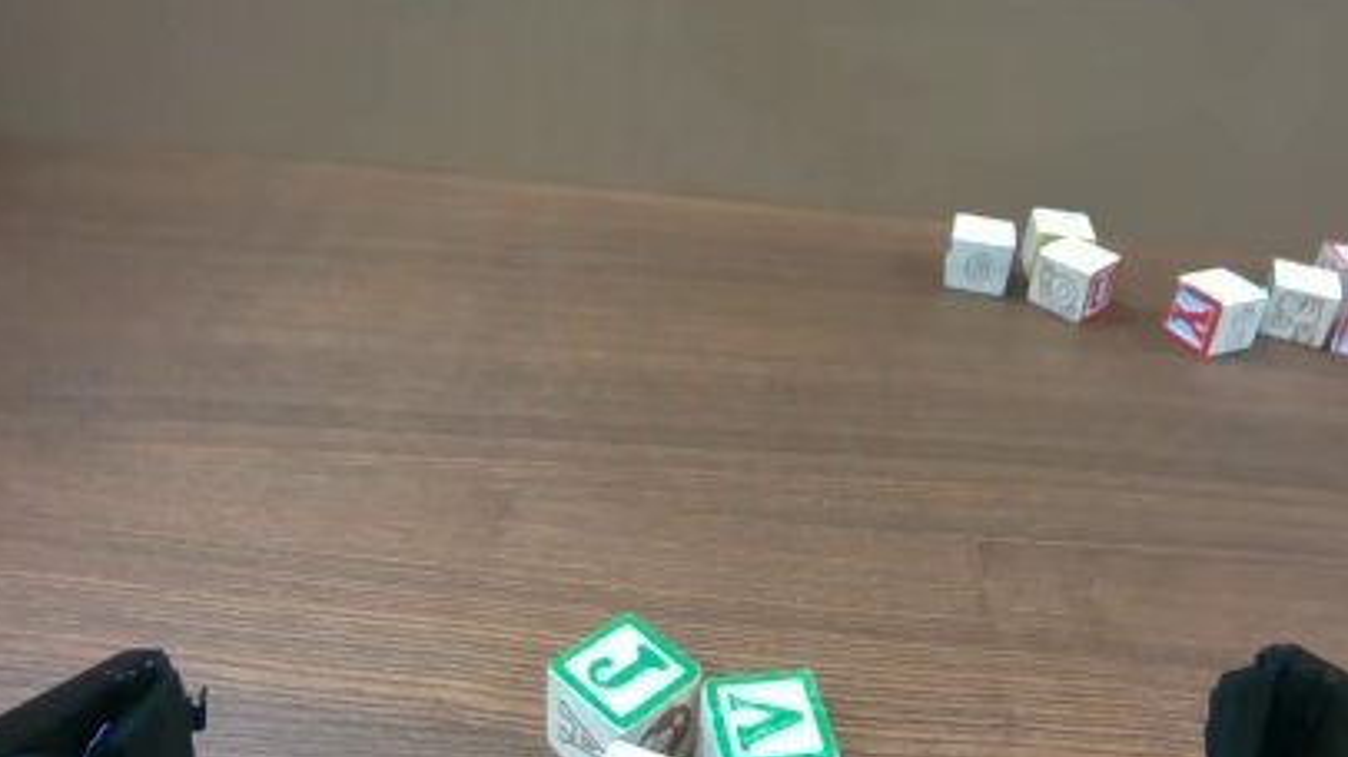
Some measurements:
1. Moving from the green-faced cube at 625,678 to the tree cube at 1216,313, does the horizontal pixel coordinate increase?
Yes
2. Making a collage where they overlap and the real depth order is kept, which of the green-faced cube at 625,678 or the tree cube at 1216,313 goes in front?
The green-faced cube
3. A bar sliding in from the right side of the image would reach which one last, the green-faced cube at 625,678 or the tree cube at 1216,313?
The green-faced cube
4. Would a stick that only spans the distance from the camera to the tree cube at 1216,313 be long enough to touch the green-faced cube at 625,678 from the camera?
Yes
